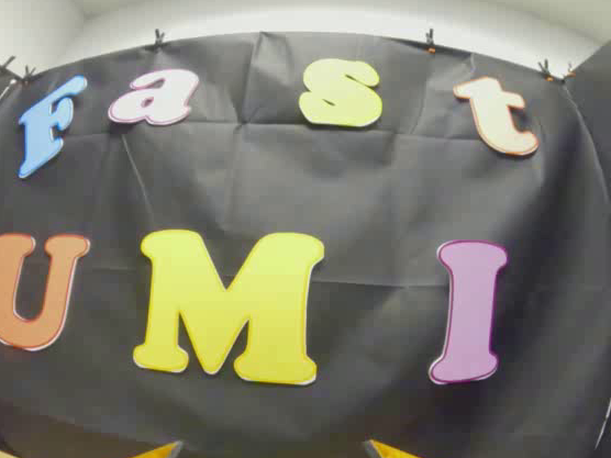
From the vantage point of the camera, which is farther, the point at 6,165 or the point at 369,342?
the point at 6,165

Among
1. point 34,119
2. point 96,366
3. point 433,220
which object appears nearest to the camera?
point 96,366

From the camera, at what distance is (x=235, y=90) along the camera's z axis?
2.800 ft

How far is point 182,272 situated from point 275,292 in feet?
0.591

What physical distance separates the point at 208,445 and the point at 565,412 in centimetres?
76.7

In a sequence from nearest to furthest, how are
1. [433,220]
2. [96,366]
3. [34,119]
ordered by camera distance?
1. [96,366]
2. [433,220]
3. [34,119]

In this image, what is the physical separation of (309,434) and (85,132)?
979mm

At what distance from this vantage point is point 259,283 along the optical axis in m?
0.621

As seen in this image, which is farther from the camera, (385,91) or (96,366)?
(385,91)

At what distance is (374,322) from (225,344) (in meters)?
0.269

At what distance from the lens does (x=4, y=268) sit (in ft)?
1.992

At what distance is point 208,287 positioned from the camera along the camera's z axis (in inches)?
24.32

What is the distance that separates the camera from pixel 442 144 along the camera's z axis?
31.57 inches

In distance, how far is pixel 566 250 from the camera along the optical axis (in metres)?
0.641

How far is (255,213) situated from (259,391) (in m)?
0.381

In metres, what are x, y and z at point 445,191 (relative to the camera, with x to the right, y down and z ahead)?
(0.306, -0.103, 0.732)

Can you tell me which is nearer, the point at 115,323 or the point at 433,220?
the point at 115,323

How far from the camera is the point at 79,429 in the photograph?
1.592 feet

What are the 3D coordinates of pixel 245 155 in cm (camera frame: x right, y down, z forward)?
(-12.9, -19.0, 76.7)

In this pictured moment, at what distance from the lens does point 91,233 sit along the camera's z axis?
656 millimetres

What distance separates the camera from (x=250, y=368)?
22.11 inches

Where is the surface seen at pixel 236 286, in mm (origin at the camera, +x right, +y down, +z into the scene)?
(-124, 115, 619)

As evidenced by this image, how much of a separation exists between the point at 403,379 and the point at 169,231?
0.549 meters
